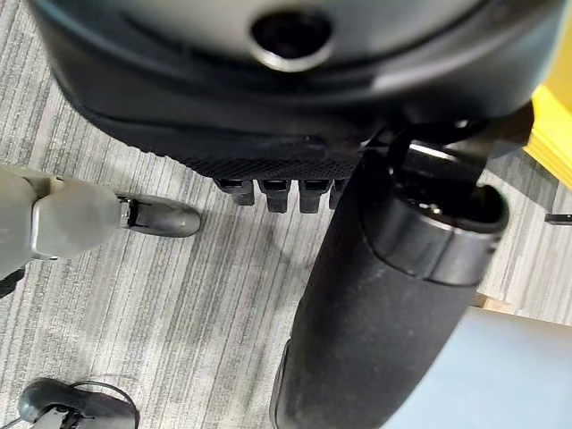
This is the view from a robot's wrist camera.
- Tell me how far into the scene the spot at pixel x=477, y=138 sits, measured from the camera.
- 6.2 centimetres
- distance camera the spot at pixel x=337, y=136
- 6.2 centimetres
- Determine whether the spot at pixel x=502, y=286 or the spot at pixel x=121, y=348 is closer to the camera.
- the spot at pixel x=121, y=348
- please estimate depth for the spot at pixel x=61, y=99
- 45.3 centimetres
- How far off is the spot at pixel x=328, y=406 from whoever took this picture?
- 9.7 centimetres
- From this vantage point, how far off is the spot at pixel x=224, y=201?
- 54.7 centimetres
- I need the actual distance from the spot at pixel x=121, y=348 to the spot at pixel x=337, y=136, not the on-screen one.
- 62.5 centimetres
